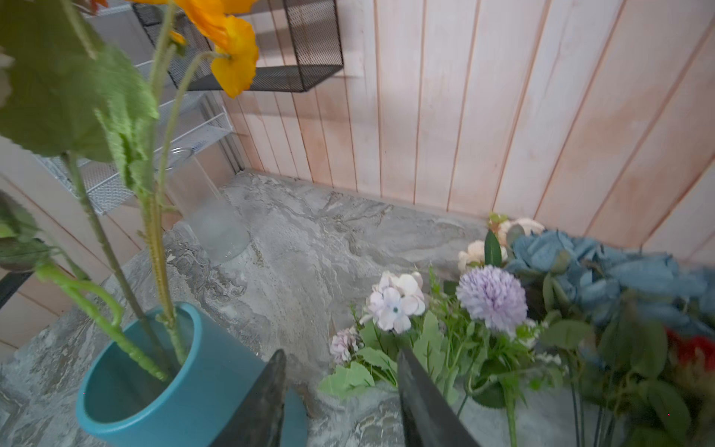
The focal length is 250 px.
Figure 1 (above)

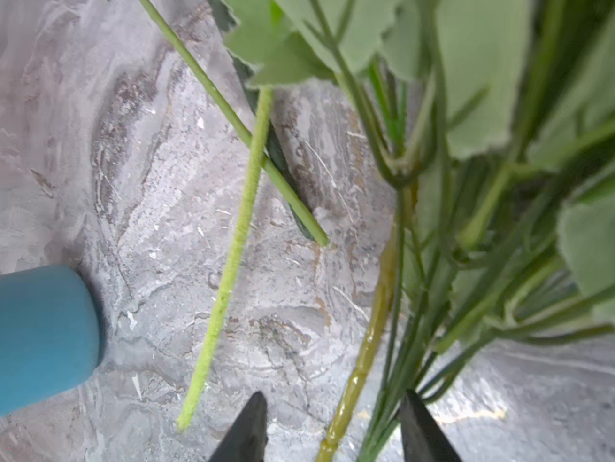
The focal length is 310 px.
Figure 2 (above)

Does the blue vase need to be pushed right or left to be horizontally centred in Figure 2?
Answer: right
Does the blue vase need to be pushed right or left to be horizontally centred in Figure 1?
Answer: right
